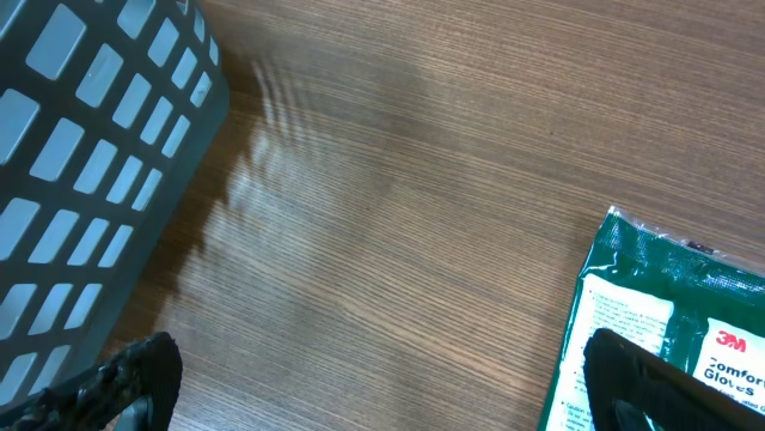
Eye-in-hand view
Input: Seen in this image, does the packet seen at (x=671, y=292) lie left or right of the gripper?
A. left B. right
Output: B.
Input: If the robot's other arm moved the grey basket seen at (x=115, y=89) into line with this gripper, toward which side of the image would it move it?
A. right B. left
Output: A.
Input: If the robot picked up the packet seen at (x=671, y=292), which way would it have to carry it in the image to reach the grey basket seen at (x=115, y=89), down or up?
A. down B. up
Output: B.
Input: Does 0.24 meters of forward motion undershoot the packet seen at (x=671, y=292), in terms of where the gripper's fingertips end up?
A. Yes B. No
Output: B.
